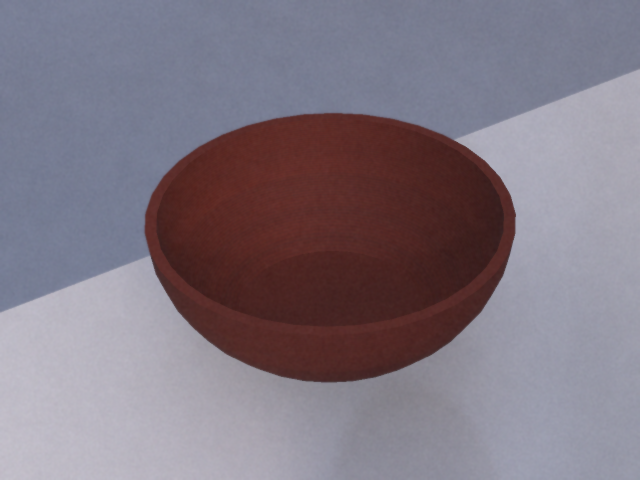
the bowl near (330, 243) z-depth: 44 centimeters.
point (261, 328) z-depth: 36 centimeters.
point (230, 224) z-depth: 43 centimeters.
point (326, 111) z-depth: 180 centimeters.
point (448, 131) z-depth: 176 centimeters.
